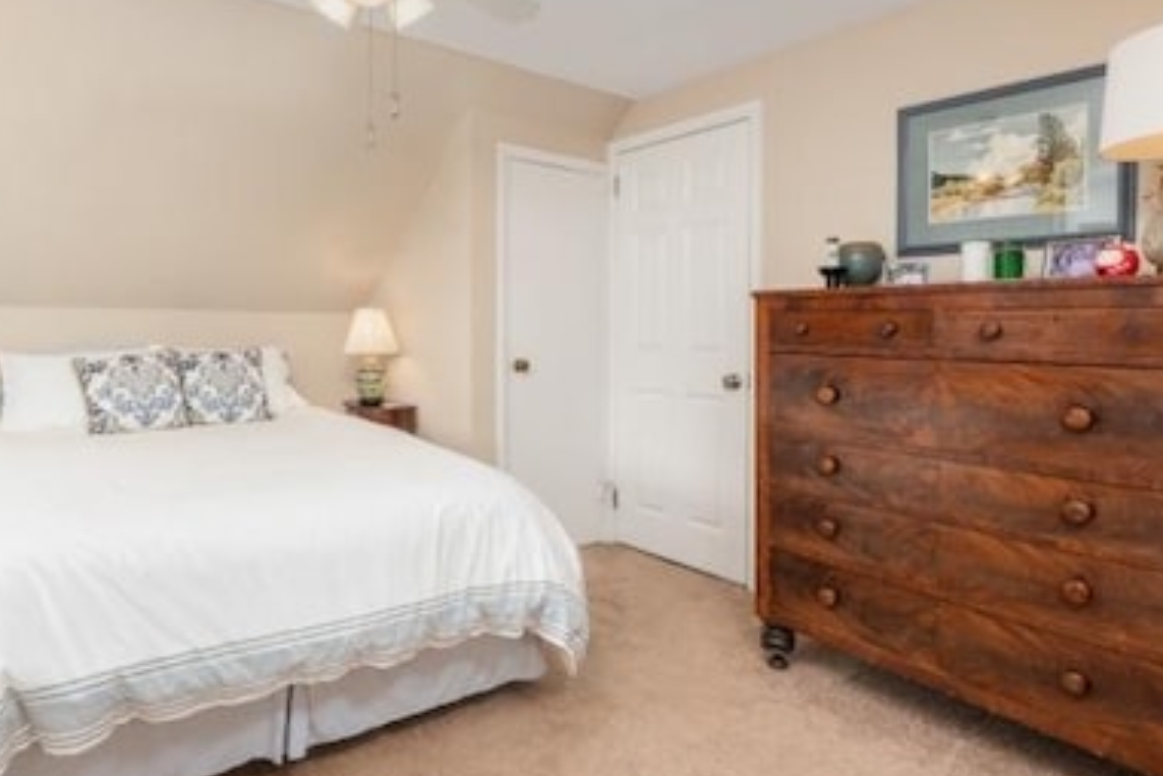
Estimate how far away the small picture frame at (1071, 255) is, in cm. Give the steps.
Edge pixels: (1043, 248), (1101, 248)
Actual size ≈ 16.8 cm
Size in the image = 1101 - 1043 = 58 px
Focal length ≈ 770 px
Distance = focal length × actual size / size in the image = 770 × 16.8 / 58 = 223.0 cm
